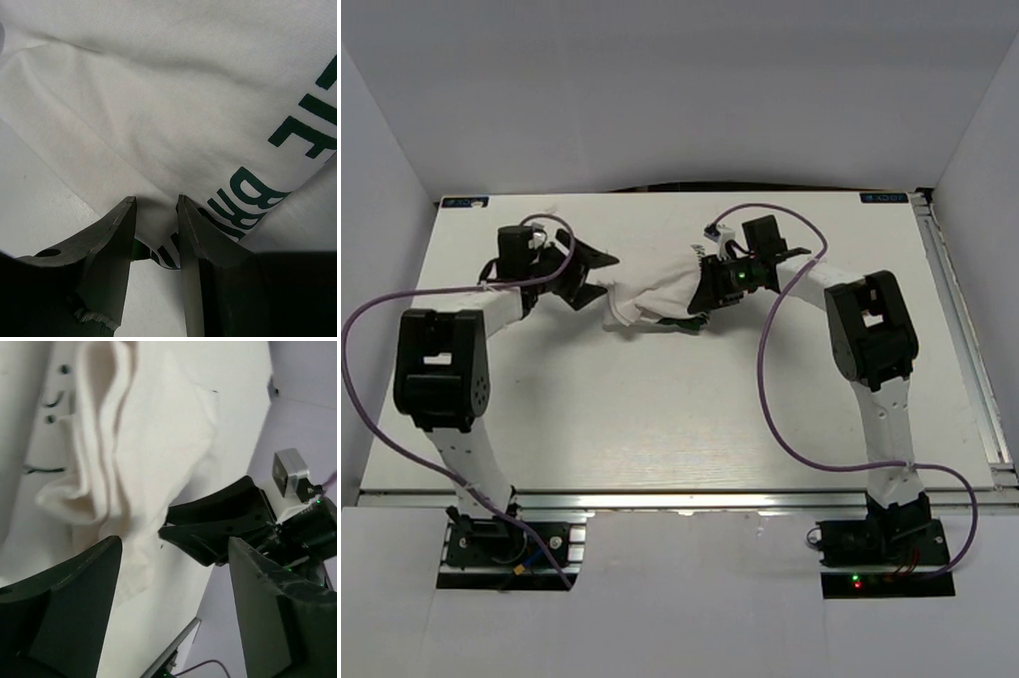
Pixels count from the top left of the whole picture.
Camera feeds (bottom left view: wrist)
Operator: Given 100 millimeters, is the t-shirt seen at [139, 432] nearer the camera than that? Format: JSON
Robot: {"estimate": false}
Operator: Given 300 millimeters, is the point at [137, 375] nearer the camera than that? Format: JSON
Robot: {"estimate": true}
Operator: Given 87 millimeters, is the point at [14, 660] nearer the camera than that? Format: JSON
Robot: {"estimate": true}
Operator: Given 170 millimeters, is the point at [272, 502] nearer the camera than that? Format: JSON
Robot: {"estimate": false}
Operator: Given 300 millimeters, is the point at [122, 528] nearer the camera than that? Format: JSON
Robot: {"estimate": true}
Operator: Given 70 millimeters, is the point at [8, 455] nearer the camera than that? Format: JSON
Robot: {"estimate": false}
